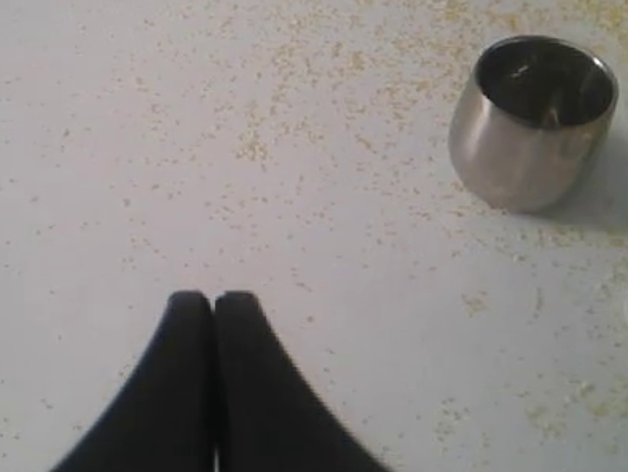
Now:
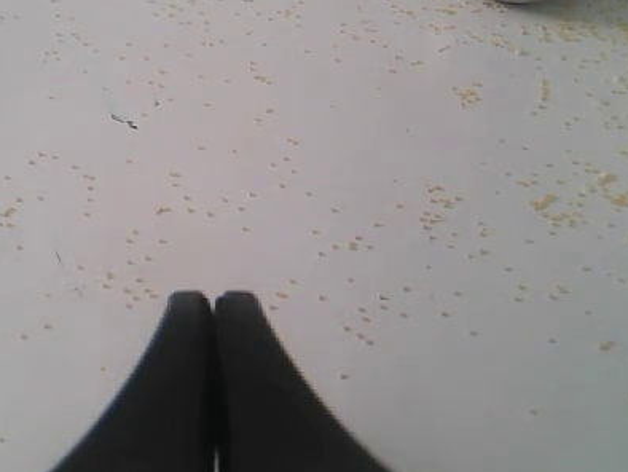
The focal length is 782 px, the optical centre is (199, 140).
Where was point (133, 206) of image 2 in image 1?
hidden
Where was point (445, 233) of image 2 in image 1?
[454, 444]
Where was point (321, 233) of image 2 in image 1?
hidden
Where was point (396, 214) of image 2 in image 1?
[415, 425]
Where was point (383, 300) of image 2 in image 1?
out of view
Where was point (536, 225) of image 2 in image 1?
[528, 436]
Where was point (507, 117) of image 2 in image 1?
[506, 326]
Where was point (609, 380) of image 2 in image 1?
out of view
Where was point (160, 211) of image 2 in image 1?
hidden
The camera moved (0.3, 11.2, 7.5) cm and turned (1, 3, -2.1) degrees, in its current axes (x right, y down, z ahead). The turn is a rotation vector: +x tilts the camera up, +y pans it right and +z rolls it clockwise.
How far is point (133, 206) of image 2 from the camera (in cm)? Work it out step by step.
In image 1: hidden, so can't triangulate
Estimated depth ~ 29.5 cm
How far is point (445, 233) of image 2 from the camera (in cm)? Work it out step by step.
In image 1: (454, 444)
Lens distortion: small
Corrected for the turn = (454, 444) rotated by (-1, -3, 2.1) degrees = (400, 463)
Shift in y = 463 - 233 = 230 px
Pixels from centre = 463 - 140 = 323 px
Depth = (focal length * move down - pixels from centre * move ahead) / shift = (782 * 11.2 - 323 * 7.5) / 230 = (8758.4 - 2422.5) / 230 = 6335.9 / 230 = 27.5 cm
